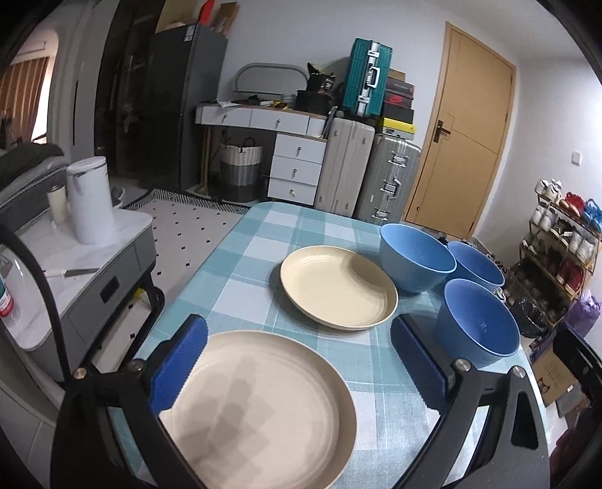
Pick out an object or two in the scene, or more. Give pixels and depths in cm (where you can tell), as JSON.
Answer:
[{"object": "white kettle", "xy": [92, 201]}, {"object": "shoe rack", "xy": [561, 241]}, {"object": "checked table", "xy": [263, 233], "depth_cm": 49.4}, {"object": "single cream plate", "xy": [339, 290], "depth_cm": 38.1}, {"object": "grey side cabinet", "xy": [88, 310]}]

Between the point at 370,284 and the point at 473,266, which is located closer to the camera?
the point at 370,284

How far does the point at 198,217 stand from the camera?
1397mm

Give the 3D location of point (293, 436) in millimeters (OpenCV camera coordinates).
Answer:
(-5, 182, 171)

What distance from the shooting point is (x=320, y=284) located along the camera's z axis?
383 millimetres

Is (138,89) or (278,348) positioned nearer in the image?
(278,348)

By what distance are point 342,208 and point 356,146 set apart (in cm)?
45.4

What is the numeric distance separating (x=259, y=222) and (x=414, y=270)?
0.35 m

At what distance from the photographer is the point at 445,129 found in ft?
5.20

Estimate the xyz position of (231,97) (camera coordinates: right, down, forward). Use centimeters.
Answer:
(-60.4, -135.6, 167.6)

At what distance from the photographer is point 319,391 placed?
0.21 m

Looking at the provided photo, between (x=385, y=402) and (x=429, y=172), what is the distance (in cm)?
215.9

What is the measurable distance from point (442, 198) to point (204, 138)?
2.30 m

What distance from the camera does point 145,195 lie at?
1555 mm

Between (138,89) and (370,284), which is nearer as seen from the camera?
(370,284)

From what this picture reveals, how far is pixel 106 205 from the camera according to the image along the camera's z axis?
46.9 cm

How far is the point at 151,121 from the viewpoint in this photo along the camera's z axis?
4.551 feet

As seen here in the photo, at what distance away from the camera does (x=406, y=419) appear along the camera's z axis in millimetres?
197
